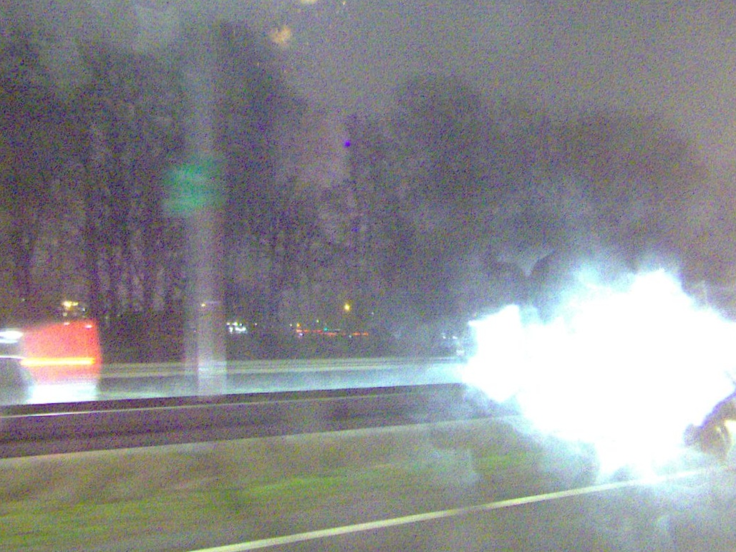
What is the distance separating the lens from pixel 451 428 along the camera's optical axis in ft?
25.7

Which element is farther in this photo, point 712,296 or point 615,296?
point 712,296

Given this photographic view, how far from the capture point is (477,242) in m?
29.2

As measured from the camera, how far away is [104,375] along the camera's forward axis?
1183 centimetres

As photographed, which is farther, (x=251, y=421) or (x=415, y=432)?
(x=415, y=432)

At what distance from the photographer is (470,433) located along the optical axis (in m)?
7.55

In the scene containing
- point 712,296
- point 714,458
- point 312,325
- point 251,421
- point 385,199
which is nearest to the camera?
point 251,421

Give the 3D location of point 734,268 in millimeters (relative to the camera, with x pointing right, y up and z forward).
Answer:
(15978, 277, 30834)

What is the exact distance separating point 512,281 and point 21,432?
77.0 feet

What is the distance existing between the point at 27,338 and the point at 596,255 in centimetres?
2625

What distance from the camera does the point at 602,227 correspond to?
29.3 m

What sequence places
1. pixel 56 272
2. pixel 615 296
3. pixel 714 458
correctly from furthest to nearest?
pixel 615 296, pixel 56 272, pixel 714 458

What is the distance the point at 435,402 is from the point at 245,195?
2627 centimetres

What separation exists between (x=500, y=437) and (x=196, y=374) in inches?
133

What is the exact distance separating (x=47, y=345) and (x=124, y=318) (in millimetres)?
7783

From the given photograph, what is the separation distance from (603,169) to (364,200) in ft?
54.3

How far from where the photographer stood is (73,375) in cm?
1152

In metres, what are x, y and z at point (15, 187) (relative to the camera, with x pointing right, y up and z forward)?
(-9.00, 2.17, 18.11)

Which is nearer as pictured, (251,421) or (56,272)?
(251,421)

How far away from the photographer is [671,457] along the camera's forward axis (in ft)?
24.1

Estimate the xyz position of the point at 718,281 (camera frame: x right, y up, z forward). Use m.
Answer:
(15.74, -0.26, 31.79)

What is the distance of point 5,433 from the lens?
17.1 feet

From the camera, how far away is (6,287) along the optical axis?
17.4 m
